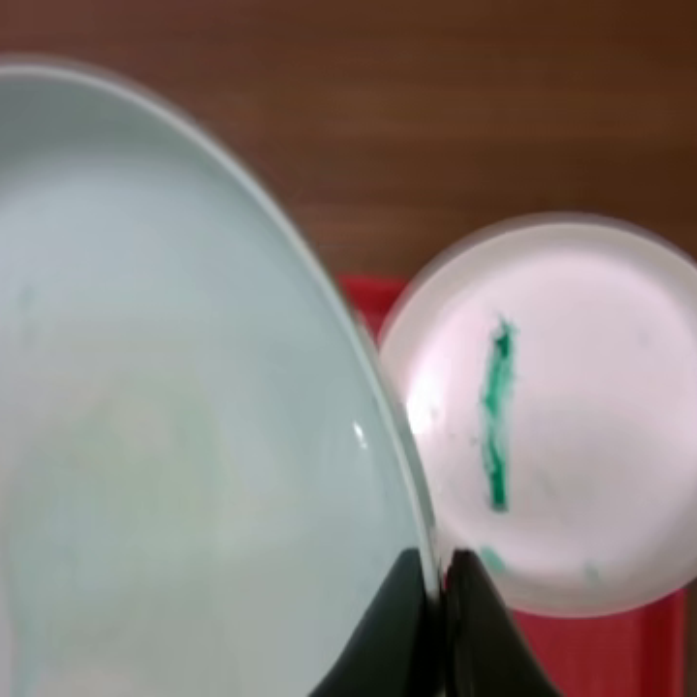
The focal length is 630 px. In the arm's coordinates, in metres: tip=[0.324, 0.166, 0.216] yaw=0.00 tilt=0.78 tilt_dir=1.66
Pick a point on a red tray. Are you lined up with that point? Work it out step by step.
Red tray: at (612, 657)
Where the gripper would land, going straight down: (480, 574)
Gap right in the picture ~ 0.060 m
Gap up in the picture ~ -0.036 m
Picture right, in the arm's axes = (cos(yaw), sin(yaw)) = (cos(0.00), sin(0.00)) = (1.000, 0.000)
Picture up, in the arm's axes = (-sin(yaw), cos(yaw)) = (0.000, 1.000)
Move = gap right * picture right + gap up * picture up = 0.060 * (1.000, 0.000) + (-0.036) * (0.000, 1.000) = (0.060, -0.036) m
Target = tip + move = (0.324, 0.166) + (0.060, -0.036) = (0.384, 0.130) m
Distance to move = sqrt(0.060**2 + (-0.036)**2) = 0.070 m
Lined up (within 0.02 m)? 0.070 >= 0.02, so no
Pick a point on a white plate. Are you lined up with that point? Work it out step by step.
White plate: at (562, 310)
Where the gripper would land, going straight down: (480, 574)
Gap right in the picture ~ 0.044 m
Gap up in the picture ~ 0.129 m
Picture right, in the arm's axes = (cos(yaw), sin(yaw)) = (cos(0.00), sin(0.00)) = (1.000, 0.000)
Picture up, in the arm's axes = (-sin(yaw), cos(yaw)) = (0.000, 1.000)
Move = gap right * picture right + gap up * picture up = 0.044 * (1.000, 0.000) + 0.129 * (0.000, 1.000) = (0.044, 0.129) m
Target = tip + move = (0.324, 0.166) + (0.044, 0.129) = (0.368, 0.295) m
Distance to move = sqrt(0.044**2 + 0.129**2) = 0.136 m
Lined up (within 0.02 m)? 0.136 >= 0.02, so no
